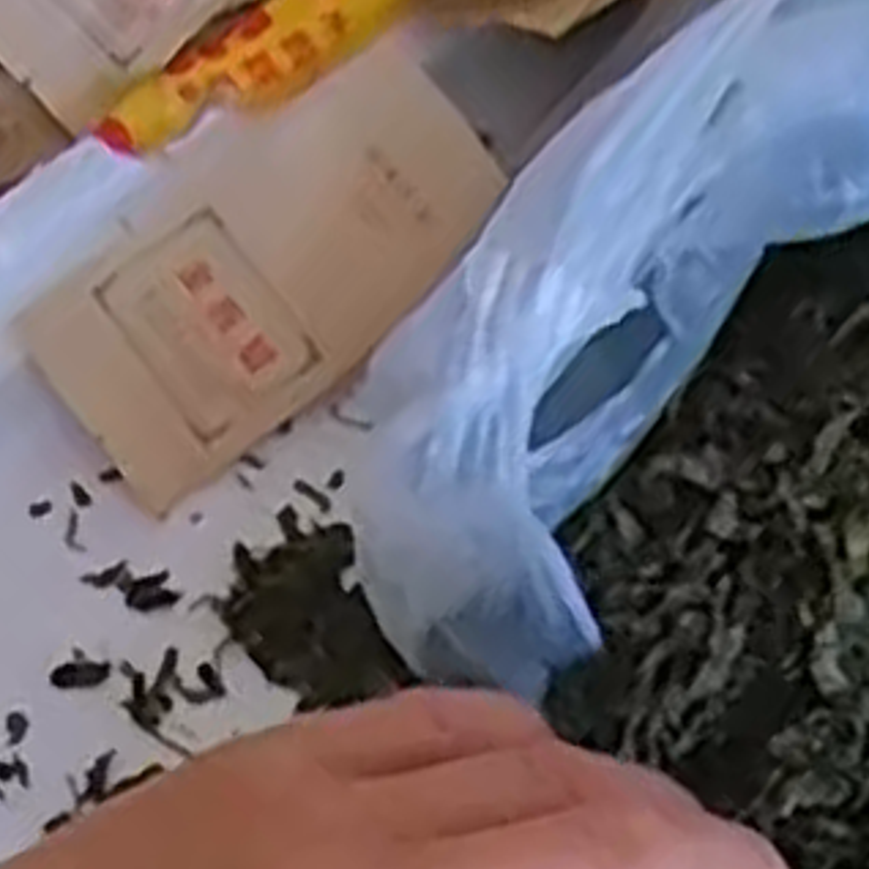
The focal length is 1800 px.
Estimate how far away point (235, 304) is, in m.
0.391
